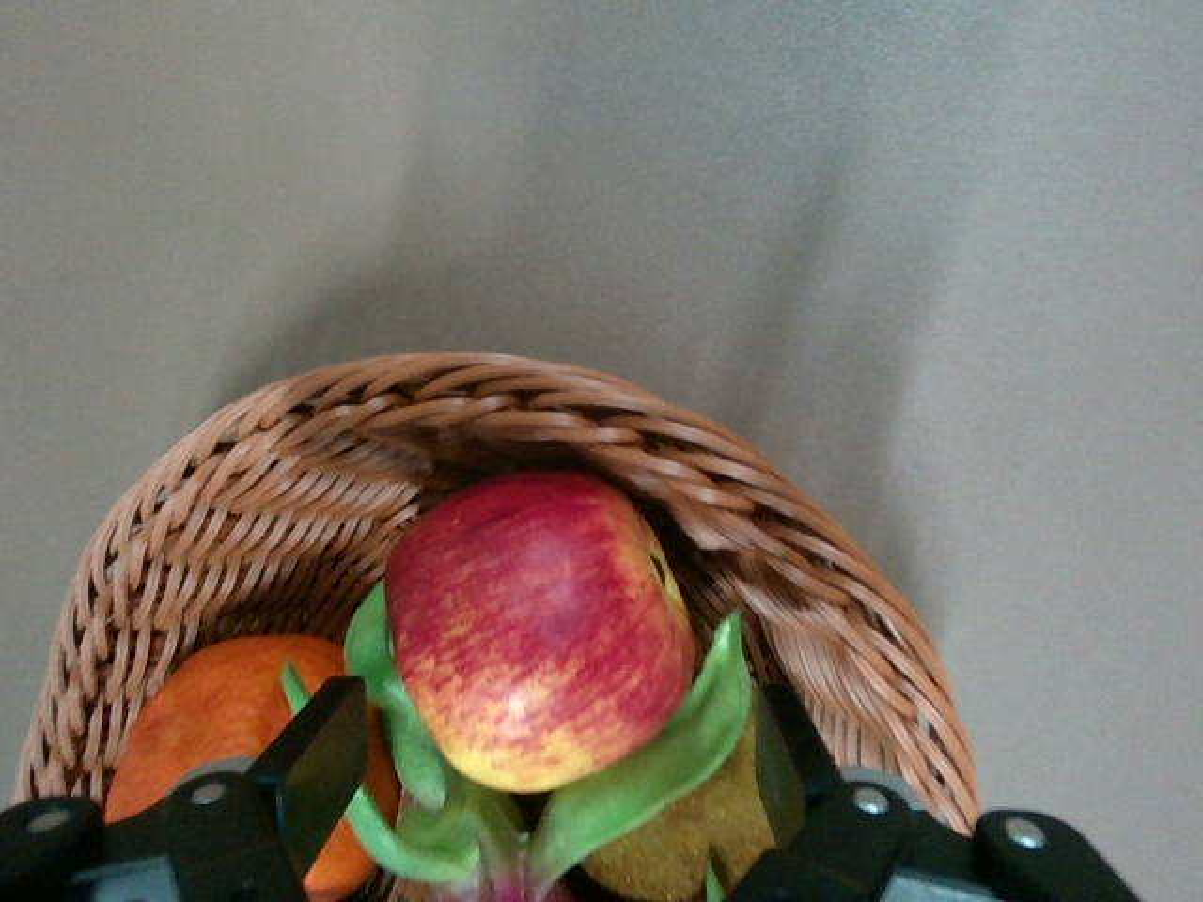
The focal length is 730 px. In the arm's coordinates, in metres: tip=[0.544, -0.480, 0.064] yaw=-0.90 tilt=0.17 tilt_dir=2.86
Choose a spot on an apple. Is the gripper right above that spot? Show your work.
Apple: at (538, 654)
Where the gripper would land: (561, 735)
Error right in the picture ≈ -0.001 m
Error up in the picture ≈ 0.026 m
Picture right, in the arm's axes = (cos(yaw), sin(yaw)) = (cos(-0.90), sin(-0.90)) = (0.622, -0.783)
Picture up, in the arm's axes = (-sin(yaw), cos(yaw)) = (0.783, 0.622)
Move = error right × picture right + error up × picture up = -0.001 × (0.622, -0.783) + 0.026 × (0.783, 0.622) = (0.020, 0.017) m
Target = tip + move = (0.544, -0.480) + (0.020, 0.017) = (0.564, -0.463) m
Distance to move = √(0.020² + 0.017²) = 0.026 m
Lined up (within 0.02 m)? 0.026 ≥ 0.02, so no
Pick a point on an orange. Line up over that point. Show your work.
Orange: at (217, 722)
Where the gripper would land: (561, 735)
Error right in the picture ≈ -0.089 m
Error up in the picture ≈ -0.005 m
Picture right, in the arm's axes = (cos(yaw), sin(yaw)) = (cos(-0.90), sin(-0.90)) = (0.622, -0.783)
Picture up, in the arm's axes = (-sin(yaw), cos(yaw)) = (0.783, 0.622)
Move = error right × picture right + error up × picture up = -0.089 × (0.622, -0.783) + (-0.005) × (0.783, 0.622) = (-0.059, 0.067) m
Target = tip + move = (0.544, -0.480) + (-0.059, 0.067) = (0.485, -0.413) m
Distance to move = √((-0.059)² + 0.067²) = 0.089 m
Lined up before moving (within 0.02 m)? 0.089 ≥ 0.02, so no
